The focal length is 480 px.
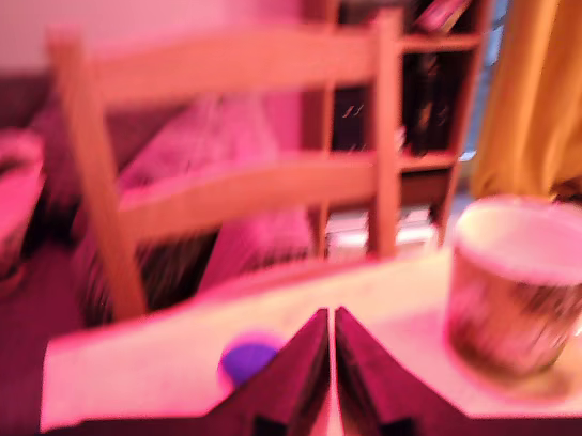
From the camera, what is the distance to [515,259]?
12.55 inches

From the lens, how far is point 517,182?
1.743 m

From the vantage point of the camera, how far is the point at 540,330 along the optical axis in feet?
0.860

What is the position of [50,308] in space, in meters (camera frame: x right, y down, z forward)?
(-0.407, 0.153, 0.843)

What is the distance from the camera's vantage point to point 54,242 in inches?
38.96

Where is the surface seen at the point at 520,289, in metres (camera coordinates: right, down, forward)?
(0.120, 0.037, 0.249)

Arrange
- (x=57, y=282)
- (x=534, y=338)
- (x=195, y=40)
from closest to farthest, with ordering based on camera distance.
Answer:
(x=534, y=338) → (x=195, y=40) → (x=57, y=282)

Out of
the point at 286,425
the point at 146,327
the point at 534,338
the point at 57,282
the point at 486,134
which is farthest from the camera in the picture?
the point at 486,134

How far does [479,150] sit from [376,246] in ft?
4.330

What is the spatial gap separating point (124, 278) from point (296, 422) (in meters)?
0.415

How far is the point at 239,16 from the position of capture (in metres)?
1.251

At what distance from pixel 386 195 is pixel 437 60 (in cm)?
80.7

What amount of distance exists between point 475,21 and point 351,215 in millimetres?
581

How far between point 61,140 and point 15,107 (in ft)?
0.994

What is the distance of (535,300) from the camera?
0.820ft

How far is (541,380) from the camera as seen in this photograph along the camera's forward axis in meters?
0.283

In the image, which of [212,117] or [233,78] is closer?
[233,78]

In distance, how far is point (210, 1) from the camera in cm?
122.0

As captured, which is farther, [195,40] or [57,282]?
[57,282]

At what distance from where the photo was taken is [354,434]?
93mm

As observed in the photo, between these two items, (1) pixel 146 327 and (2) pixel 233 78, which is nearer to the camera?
(1) pixel 146 327

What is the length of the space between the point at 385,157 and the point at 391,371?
46.2 centimetres

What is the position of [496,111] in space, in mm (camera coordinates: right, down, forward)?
(685, -355, 1584)
